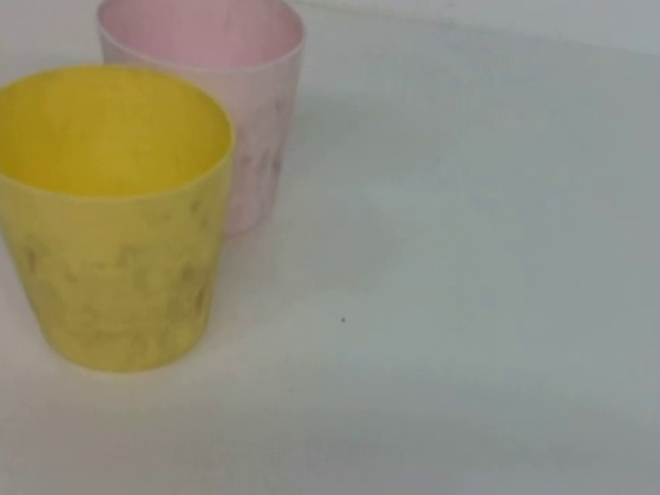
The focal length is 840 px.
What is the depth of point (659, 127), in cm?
50.0
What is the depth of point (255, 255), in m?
0.357
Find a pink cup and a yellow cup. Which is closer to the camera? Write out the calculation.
Pink cup: at (227, 82), depth ~ 29.7 cm
Yellow cup: at (111, 220), depth ~ 23.8 cm
Depths: 23.8 < 29.7
Closer to the camera: yellow cup
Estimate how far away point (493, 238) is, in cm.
39.3
